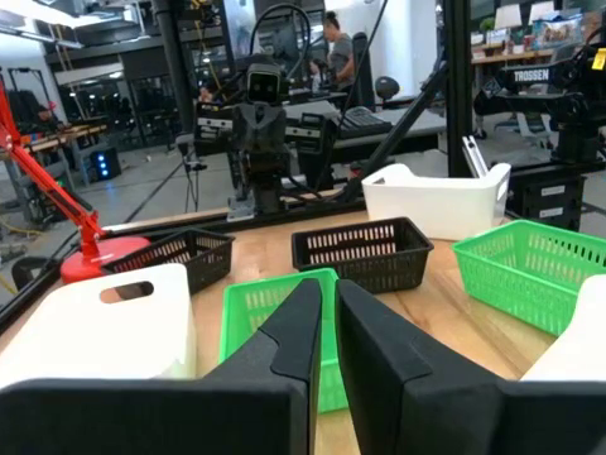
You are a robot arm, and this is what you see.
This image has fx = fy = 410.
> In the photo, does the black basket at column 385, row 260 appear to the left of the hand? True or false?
false
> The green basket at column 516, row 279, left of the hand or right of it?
Right, as far as I can tell.
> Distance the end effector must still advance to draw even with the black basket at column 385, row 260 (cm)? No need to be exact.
32 cm.
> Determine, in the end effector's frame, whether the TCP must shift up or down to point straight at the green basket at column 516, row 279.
The gripper should go down.
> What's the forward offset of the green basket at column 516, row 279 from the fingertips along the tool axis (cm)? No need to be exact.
It's 24 cm.
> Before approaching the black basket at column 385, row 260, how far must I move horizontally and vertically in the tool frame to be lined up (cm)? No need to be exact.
Shift 10 cm to the right and 13 cm down.
